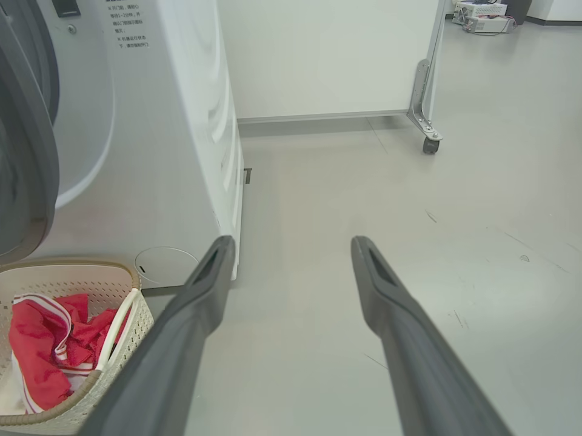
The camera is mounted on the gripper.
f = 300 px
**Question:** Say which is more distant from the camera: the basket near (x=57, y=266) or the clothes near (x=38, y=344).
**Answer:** My answer is the basket.

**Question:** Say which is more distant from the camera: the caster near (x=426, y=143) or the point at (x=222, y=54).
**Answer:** My answer is the caster near (x=426, y=143).

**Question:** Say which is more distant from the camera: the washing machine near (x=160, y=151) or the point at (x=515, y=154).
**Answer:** My answer is the point at (x=515, y=154).

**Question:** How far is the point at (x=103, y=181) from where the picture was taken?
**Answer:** It's 36.2 centimetres away.

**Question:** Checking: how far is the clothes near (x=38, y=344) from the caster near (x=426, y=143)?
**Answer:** Approximately 97.2 centimetres.

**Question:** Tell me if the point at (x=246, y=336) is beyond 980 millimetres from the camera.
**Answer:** No.

